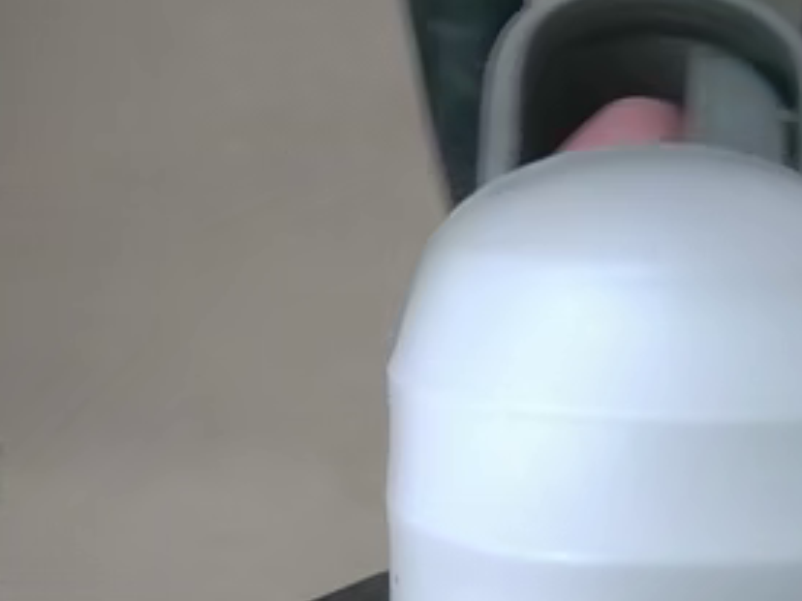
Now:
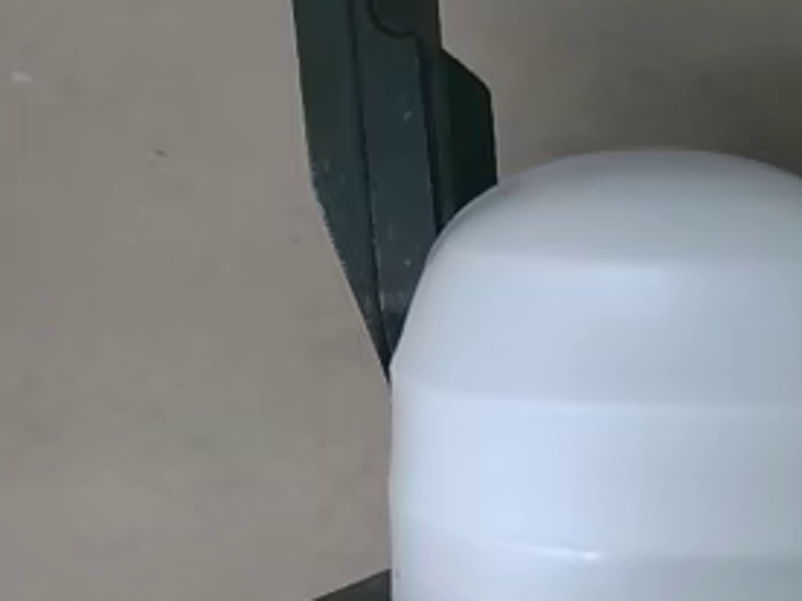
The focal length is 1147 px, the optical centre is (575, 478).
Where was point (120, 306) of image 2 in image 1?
[299, 340]
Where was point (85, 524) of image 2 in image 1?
[240, 520]
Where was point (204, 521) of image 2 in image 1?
[344, 527]
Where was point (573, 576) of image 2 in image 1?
moved
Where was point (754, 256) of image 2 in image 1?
moved
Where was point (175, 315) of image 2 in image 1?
[345, 352]
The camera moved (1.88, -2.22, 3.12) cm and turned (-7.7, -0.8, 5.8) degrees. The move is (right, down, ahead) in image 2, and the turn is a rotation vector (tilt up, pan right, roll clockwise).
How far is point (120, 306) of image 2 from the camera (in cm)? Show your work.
Same point in image 1: (299, 340)
Lens distortion: small
With the camera's turn undone = (299, 340) rotated by (7.7, 0.8, -5.8) degrees = (289, 210)
Disparity in x = 289 - 120 = 169 px
Pixels from centre = 289 - 575 = -286 px
Depth = (focal length × move right - pixels from centre × move ahead) / disparity = (1147 × 1.88 - (-286) × 3.12) / 169 = (2156.36 - (-892.32)) / 169 = 3048.68 / 169 = 18.0 cm
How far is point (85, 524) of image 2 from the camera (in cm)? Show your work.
Same point in image 1: (240, 520)
Lens distortion: small
With the camera's turn undone = (240, 520) rotated by (7.7, 0.8, -5.8) degrees = (255, 399)
Disparity in x = 255 - 85 = 170 px
Pixels from centre = 255 - 575 = -320 px
Depth = (focal length × move right - pixels from centre × move ahead) / disparity = (1147 × 1.88 - (-320) × 3.12) / 170 = (2156.36 - (-998.4)) / 170 = 3154.76 / 170 = 18.6 cm
